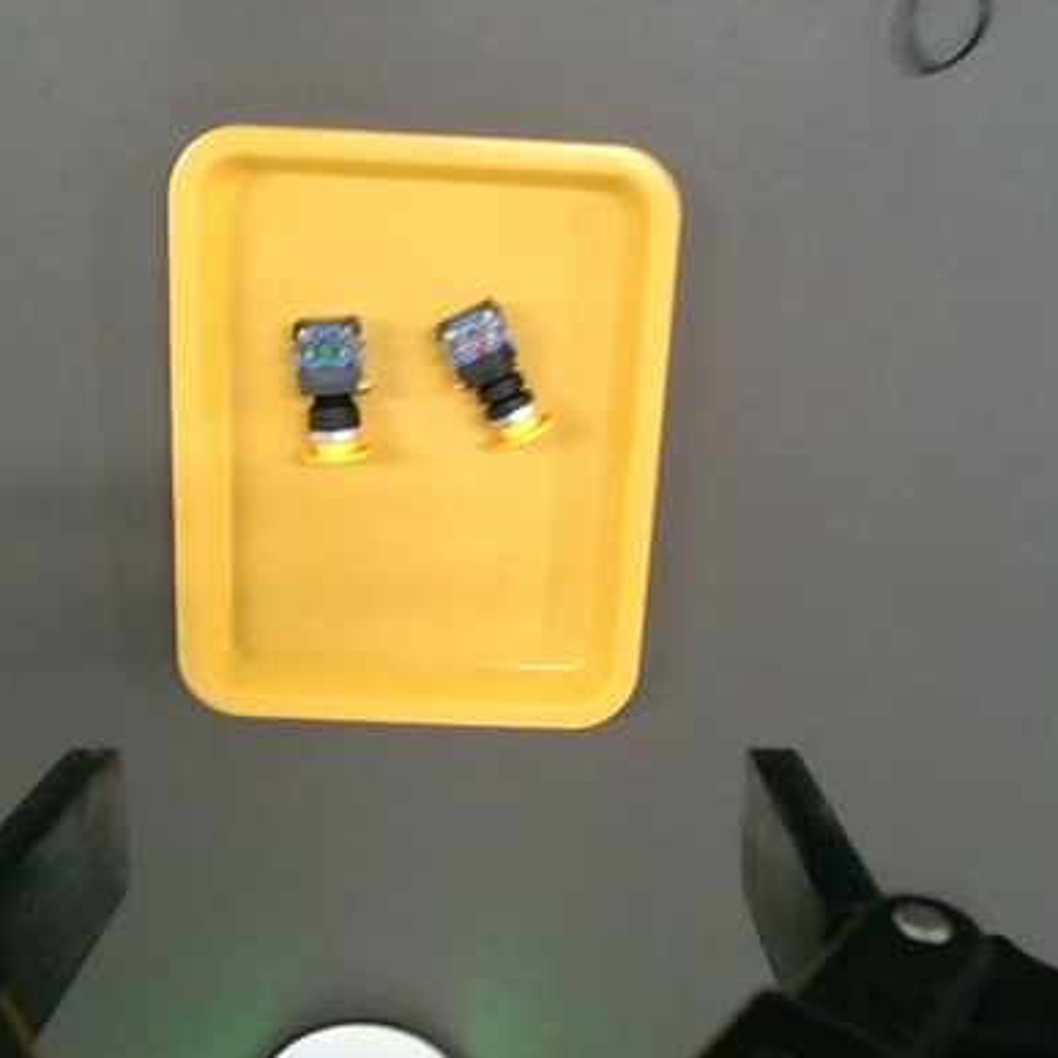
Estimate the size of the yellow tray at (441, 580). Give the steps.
True span ≈ 33.5 cm
Edges: (401, 719), (428, 137)
Span in pixels = √((428 − 401)² + (719 − 137)²) = 583 px
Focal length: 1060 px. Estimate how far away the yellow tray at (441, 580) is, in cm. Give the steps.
Depth = focal length × true span / span in pixels = 1060 × 33.5 / 583 = 60.9 cm
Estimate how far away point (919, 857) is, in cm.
68.0
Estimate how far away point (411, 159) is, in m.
0.547
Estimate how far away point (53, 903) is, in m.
0.128
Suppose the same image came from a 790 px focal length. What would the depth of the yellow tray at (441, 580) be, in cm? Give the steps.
Depth = focal length × true span / span in pixels = 790 × 33.5 / 583 = 45.4 cm
